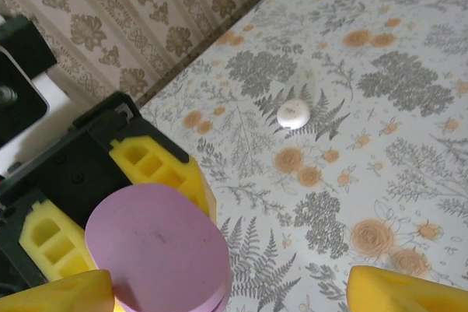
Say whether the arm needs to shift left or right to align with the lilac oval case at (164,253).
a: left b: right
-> a: left
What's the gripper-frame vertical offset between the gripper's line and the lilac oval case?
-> 0.2cm up
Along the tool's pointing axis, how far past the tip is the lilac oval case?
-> 1.1cm
